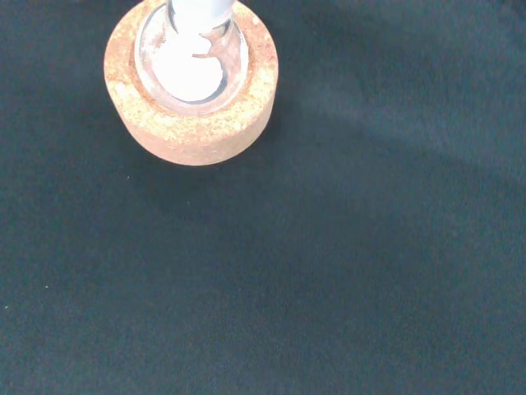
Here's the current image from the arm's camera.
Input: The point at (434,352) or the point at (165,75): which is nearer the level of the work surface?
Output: The point at (434,352)
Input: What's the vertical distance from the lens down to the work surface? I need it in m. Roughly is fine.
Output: About 0.24 meters
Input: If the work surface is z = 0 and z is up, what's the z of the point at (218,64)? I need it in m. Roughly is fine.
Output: About 0.04 meters
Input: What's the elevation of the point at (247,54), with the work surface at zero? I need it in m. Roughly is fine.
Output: About 0.03 meters
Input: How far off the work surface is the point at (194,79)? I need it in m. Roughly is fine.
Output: About 0.04 meters
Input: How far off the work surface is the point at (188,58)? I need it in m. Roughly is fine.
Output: About 0.05 meters
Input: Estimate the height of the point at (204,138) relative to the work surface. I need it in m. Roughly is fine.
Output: About 0.03 meters
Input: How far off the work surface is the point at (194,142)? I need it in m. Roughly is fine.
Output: About 0.03 meters
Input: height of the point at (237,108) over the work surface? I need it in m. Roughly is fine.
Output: About 0.03 meters
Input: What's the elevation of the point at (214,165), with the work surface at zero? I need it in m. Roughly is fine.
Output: About 0.00 meters
